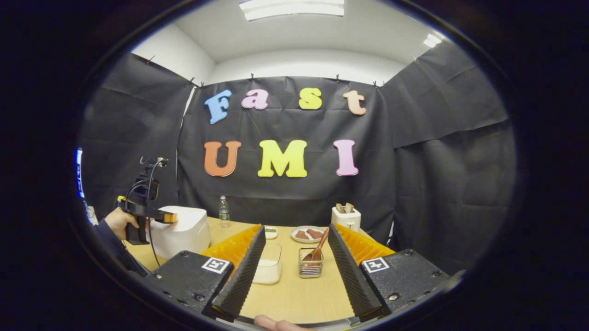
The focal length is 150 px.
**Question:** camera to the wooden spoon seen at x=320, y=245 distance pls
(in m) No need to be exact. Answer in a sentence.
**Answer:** The range from the camera to the wooden spoon seen at x=320, y=245 is 0.43 m.

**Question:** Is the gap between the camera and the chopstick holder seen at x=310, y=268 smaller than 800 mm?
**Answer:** yes

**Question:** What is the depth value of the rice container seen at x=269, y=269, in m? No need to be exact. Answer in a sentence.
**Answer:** The rice container seen at x=269, y=269 is at a depth of 0.36 m.

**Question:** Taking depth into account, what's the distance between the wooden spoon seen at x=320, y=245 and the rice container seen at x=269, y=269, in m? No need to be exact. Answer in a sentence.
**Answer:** The real-world distance between the wooden spoon seen at x=320, y=245 and the rice container seen at x=269, y=269 is approximately 0.20 m.

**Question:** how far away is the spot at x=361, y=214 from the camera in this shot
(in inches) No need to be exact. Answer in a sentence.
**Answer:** In camera coordinates, the spot at x=361, y=214 has a depth of 40 in.

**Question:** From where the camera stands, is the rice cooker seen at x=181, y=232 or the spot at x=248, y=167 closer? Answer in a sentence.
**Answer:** Comparing how far the rice cooker seen at x=181, y=232 and the spot at x=248, y=167 are from the camera, the nearer is the rice cooker seen at x=181, y=232.

